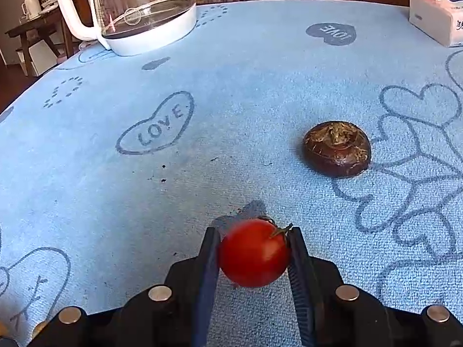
Would you say the dark wrinkled fruit at (x=336, y=149) is wider than 3 cm? Yes or no?

Yes.

Is the red tomato-like fruit at (x=255, y=252) or the dark wrinkled fruit at (x=336, y=149) the nearer one?

The red tomato-like fruit.

